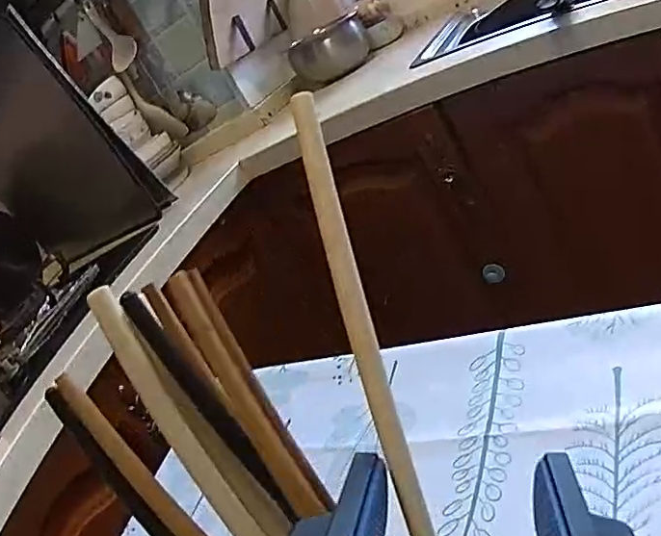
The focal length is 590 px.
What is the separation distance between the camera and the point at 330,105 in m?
0.920

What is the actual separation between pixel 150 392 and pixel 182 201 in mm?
845

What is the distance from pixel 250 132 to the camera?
1.087 m

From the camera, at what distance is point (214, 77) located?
1.055 metres

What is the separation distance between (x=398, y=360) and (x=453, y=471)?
130mm

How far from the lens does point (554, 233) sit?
0.829m

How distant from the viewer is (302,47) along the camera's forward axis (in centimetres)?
108.9

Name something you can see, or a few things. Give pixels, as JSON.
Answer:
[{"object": "pale chopstick", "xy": [361, 328]}]

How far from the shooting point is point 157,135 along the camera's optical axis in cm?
108.6

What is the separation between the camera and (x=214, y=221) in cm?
87.1

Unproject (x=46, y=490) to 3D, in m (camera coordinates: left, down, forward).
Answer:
(0.318, 0.225, 0.553)

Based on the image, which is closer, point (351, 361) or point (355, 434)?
point (355, 434)

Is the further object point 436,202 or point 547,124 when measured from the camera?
point 436,202

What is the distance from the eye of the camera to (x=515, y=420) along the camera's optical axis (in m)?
0.350

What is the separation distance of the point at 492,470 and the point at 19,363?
0.640 m

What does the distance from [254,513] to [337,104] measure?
2.752 ft

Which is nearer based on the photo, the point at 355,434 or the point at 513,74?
the point at 355,434

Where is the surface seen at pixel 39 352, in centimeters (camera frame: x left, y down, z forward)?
(39.8, 10.3, 72.4)
